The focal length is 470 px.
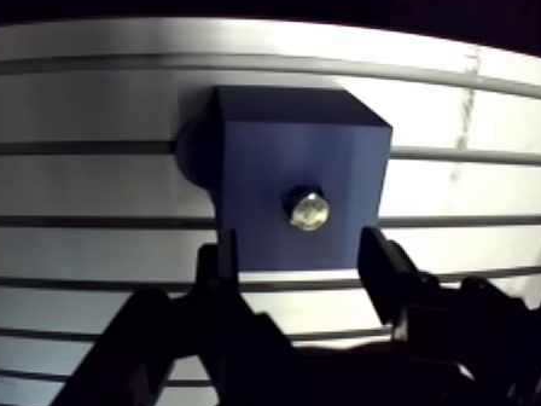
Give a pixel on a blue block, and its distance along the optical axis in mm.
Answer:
[301,149], 197 mm

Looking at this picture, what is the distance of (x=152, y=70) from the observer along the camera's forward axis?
0.238m

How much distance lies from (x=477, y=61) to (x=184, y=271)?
0.767 feet

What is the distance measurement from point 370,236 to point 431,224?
16.6 cm

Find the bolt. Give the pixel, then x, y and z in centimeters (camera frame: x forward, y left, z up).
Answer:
[309,209], at (20.0, -1.7, -0.3)

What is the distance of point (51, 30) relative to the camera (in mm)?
218

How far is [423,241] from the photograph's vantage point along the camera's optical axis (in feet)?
1.043

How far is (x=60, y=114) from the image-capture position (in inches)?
9.45

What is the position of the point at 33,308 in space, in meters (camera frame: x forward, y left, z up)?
(0.297, 0.170, -0.078)

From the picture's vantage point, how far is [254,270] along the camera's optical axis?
22.0cm

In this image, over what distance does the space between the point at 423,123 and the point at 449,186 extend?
0.172ft

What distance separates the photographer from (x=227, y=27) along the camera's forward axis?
234mm

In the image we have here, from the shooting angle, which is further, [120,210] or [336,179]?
[120,210]

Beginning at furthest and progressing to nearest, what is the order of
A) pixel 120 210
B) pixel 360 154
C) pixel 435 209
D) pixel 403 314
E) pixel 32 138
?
pixel 435 209 > pixel 120 210 > pixel 32 138 > pixel 360 154 > pixel 403 314

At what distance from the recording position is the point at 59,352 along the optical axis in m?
0.320

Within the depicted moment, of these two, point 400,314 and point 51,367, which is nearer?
point 400,314

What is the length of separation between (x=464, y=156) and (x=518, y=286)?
0.149 metres

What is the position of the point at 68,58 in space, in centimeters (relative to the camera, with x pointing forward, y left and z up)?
(23.1, 11.1, 8.1)

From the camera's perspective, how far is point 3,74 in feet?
0.735
